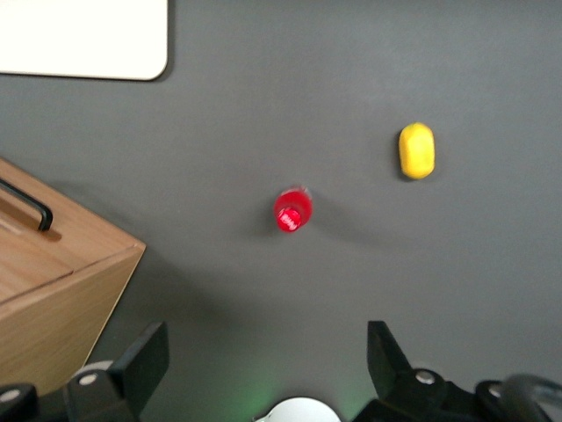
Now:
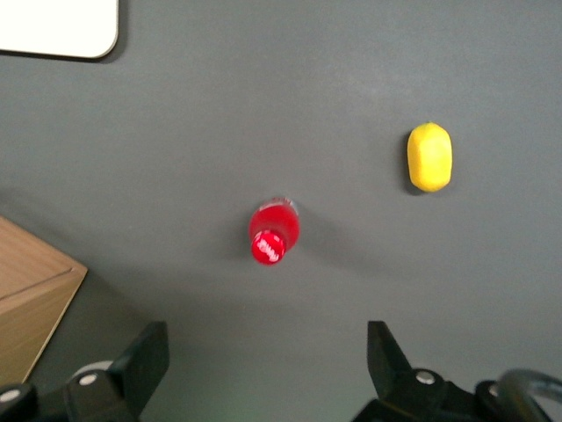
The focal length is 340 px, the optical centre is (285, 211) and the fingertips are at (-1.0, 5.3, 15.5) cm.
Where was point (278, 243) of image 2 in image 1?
[296, 217]
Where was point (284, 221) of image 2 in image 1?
[301, 202]
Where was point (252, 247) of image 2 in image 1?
[276, 220]
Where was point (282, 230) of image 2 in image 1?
[299, 208]
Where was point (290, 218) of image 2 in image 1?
[305, 200]
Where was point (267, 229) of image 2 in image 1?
[288, 207]
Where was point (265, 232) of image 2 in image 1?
[286, 209]
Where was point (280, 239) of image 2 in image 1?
[298, 214]
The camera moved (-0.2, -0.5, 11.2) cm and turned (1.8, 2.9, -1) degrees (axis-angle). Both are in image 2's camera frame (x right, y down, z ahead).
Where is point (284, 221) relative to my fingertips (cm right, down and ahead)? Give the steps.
Same point in image 1: (301, 202)
Lens distortion: small
Without the rotation = (301, 202) rotated by (-1.8, -2.9, 1) degrees = (284, 213)
Parallax in y = 213 − 221 = -8 px, too small to triangulate
Depth ≈ 31.6 cm
Right of the camera = (x − centre x) × depth / focal length = (284 − 285) × 31.6 / 340 = -0.1 cm
Down from the camera = (y − centre y) × depth / focal length = (221 − 211) × 31.6 / 340 = 0.9 cm
Offset = (right, down, depth) − fingertips = (-0.1, 0.9, 31.6) − (-1.0, 5.3, 15.5) = (0.9, -4.4, 16.1) cm
Between the fingers? no
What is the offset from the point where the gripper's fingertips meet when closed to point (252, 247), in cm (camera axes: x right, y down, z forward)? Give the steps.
Same point in image 1: (276, 220)
Lens distortion: small, but the point shifts too little to triangulate reliably
Depth ≈ 26.8 cm
Right of the camera = (x − centre x) × depth / focal length = (252 − 285) × 26.8 / 340 = -2.6 cm
Down from the camera = (y − centre y) × depth / focal length = (247 − 211) × 26.8 / 340 = 2.8 cm
Offset = (right, down, depth) − fingertips = (-2.6, 2.8, 26.8) − (-1.0, 5.3, 15.5) = (-1.6, -2.5, 11.3) cm
Between the fingers? no
